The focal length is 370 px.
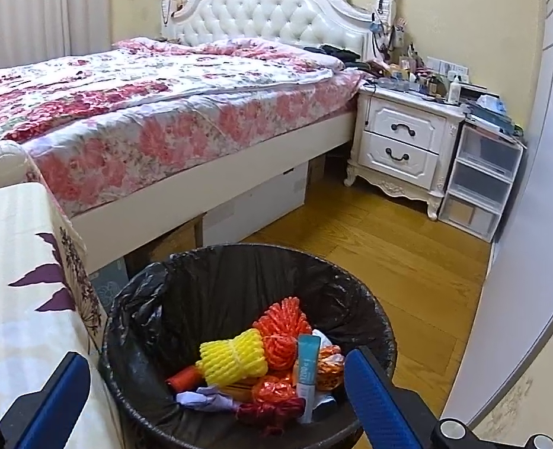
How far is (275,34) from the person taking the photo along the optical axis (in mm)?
2179

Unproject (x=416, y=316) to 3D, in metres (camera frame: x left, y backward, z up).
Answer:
(-0.488, -1.153, -0.296)

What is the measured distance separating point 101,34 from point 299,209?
2571mm

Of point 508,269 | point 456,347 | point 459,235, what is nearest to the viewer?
point 508,269

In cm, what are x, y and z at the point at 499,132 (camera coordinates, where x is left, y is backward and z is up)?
(-101.7, -138.0, 42.7)

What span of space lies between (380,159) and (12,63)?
2753mm

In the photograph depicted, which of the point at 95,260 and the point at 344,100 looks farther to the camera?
the point at 344,100

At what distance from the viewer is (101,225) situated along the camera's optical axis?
0.802 metres

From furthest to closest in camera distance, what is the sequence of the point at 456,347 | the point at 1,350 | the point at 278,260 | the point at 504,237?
the point at 504,237
the point at 456,347
the point at 278,260
the point at 1,350

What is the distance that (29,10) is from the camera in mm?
2048

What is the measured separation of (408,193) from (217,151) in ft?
3.669

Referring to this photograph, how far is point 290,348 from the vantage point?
1.182 ft

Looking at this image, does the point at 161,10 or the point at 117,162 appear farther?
the point at 161,10

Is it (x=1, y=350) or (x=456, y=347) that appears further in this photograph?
(x=456, y=347)

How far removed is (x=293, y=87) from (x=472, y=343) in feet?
3.471

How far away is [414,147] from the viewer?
166.0cm

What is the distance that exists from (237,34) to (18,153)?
2171 mm

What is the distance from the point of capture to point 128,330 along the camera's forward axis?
312 millimetres

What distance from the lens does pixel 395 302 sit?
3.955ft

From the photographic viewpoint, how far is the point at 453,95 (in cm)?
164.4

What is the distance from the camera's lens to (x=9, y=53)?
2.066 metres

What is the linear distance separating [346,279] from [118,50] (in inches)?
99.91

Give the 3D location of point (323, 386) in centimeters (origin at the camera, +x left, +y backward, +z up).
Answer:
(-5.1, -33.4, -15.8)
